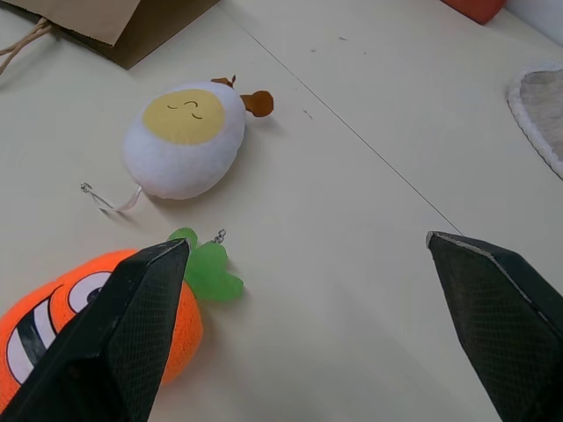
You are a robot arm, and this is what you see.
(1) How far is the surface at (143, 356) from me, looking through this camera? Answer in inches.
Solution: 2.7 in
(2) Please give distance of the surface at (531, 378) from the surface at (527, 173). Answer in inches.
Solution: 12.5 in
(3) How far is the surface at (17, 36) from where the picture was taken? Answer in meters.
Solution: 0.267 m
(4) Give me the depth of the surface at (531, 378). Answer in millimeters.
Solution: 62 mm
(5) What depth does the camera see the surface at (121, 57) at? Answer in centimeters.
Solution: 27.6 cm
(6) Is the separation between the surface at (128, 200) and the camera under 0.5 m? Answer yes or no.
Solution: Yes
